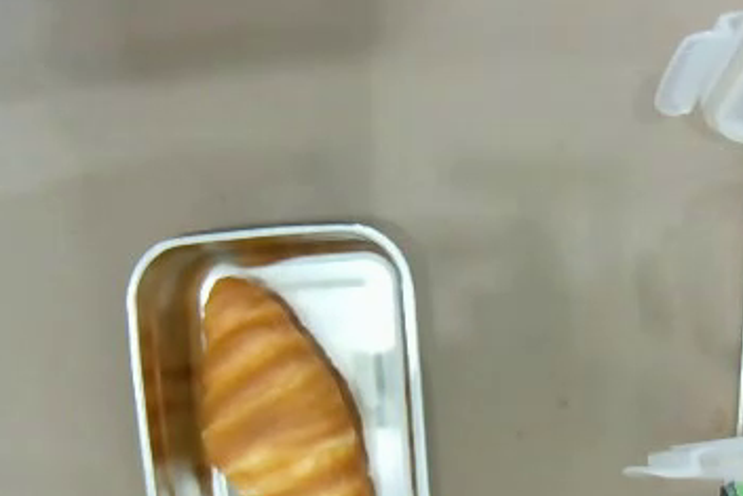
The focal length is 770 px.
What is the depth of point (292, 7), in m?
0.350
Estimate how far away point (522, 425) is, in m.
0.369
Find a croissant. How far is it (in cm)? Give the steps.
Pixel: (279, 414)
Opposite edges: (204, 436), (355, 408)
Apparent size = sqrt((355 - 204)^2 + (436 - 408)^2) = 154 px
Actual size ≈ 7.1 cm
Depth = focal length * actual size / apparent size = 770 * 7.1 / 154 = 35.5 cm
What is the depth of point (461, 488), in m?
0.373
